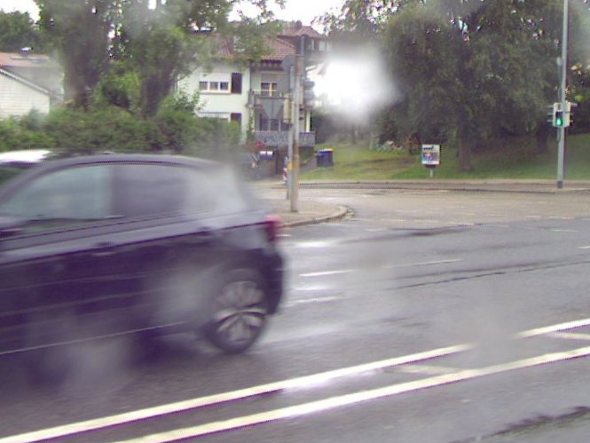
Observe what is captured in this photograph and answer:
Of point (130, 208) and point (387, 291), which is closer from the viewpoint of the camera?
point (130, 208)

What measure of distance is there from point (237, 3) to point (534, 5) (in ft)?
106

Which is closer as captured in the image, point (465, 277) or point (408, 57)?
point (465, 277)

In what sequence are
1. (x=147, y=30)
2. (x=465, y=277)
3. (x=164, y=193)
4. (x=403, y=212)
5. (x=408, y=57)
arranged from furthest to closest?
(x=408, y=57) > (x=403, y=212) > (x=147, y=30) > (x=465, y=277) > (x=164, y=193)

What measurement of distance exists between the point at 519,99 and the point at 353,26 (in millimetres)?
9822

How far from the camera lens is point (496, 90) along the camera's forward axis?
45802mm

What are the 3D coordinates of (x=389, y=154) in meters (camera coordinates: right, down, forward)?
(5.91, -4.14, 56.79)

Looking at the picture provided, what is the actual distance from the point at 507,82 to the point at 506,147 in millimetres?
11151

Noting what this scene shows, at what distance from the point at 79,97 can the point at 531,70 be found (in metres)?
33.1

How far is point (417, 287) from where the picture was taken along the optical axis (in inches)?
361

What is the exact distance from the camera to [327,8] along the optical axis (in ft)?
161

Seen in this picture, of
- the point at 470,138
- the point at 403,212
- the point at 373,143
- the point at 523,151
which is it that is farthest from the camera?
the point at 373,143

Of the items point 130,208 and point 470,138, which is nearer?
point 130,208

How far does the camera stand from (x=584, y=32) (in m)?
48.8

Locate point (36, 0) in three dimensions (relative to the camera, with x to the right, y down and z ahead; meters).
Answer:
(-5.11, -4.19, 16.58)

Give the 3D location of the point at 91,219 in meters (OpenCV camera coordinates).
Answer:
(-1.31, -0.01, 5.52)

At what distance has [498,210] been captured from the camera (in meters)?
19.3

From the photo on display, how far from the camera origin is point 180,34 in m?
15.4

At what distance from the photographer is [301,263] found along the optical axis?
6.93 metres

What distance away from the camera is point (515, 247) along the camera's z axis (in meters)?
12.9

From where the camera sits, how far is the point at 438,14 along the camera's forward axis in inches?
1681

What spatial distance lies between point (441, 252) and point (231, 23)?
10.3 m

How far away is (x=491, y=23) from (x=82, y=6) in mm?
31111
